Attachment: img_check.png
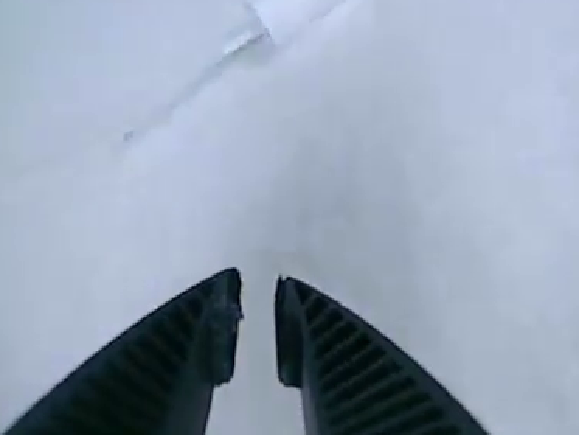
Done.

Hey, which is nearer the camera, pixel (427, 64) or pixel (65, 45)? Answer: pixel (427, 64)
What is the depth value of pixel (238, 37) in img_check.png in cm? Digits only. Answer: 29.3
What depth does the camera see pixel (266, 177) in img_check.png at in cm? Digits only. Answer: 25.6
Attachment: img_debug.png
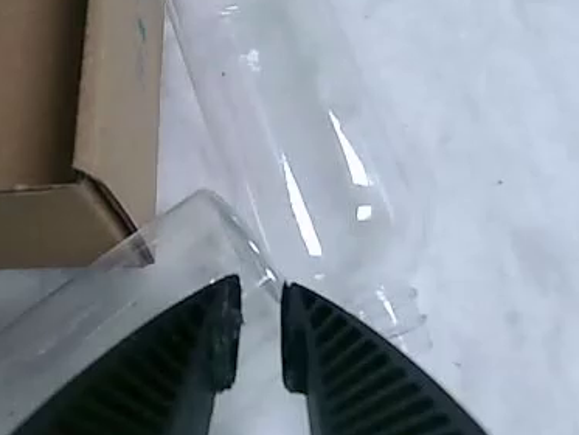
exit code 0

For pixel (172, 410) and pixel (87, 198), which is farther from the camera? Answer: pixel (87, 198)
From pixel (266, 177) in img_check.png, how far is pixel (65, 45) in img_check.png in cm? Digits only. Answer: 13.9
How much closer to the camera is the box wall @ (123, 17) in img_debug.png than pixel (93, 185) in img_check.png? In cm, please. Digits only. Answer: 12.4
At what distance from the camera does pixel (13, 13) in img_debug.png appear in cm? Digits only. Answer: 19.7
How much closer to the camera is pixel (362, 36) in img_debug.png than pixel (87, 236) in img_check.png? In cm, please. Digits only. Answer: 7.1
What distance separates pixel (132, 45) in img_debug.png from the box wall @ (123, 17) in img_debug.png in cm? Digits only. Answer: 0.9
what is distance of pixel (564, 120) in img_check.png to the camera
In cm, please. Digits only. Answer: 22.6
